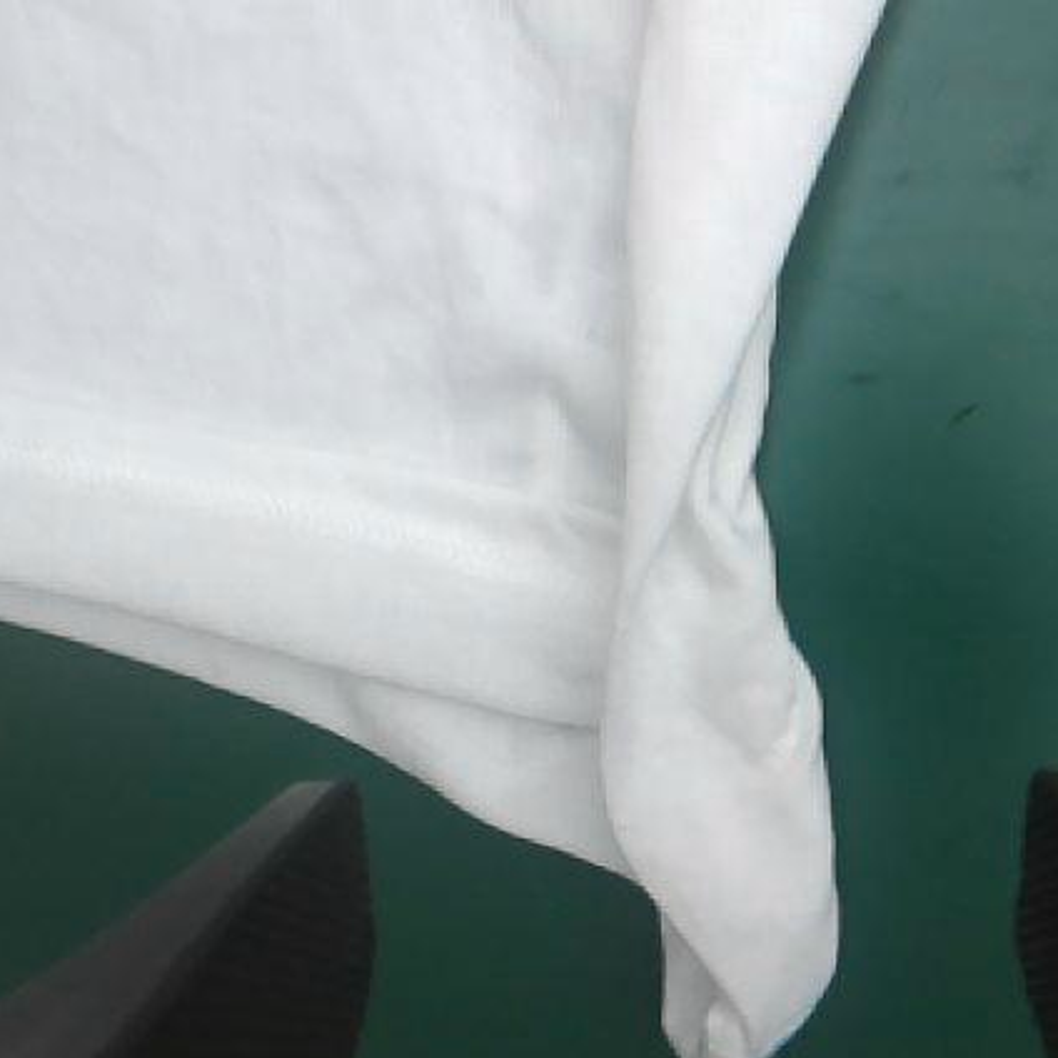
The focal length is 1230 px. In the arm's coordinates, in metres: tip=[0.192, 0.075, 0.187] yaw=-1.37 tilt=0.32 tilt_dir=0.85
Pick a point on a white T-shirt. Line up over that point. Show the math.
White T-shirt: at (323, 338)
Where the gripper would land: (782, 667)
Error right in the picture: about -0.090 m
Error up in the picture: about 0.057 m
Picture right, in the arm's axes = (cos(yaw), sin(yaw)) = (cos(-1.37), sin(-1.37)) = (0.199, -0.980)
Picture up, in the arm's axes = (-sin(yaw), cos(yaw)) = (0.980, 0.199)
Move = error right * picture right + error up * picture up = -0.090 * (0.199, -0.980) + 0.057 * (0.980, 0.199) = (0.038, 0.100) m
Goal = tip + move = (0.192, 0.075) + (0.038, 0.100) = (0.230, 0.175) m
Length of the move = sqrt(0.038^2 + 0.100^2) = 0.107 m
Lined up already (within 0.02 m)? 0.107 >= 0.02, so no
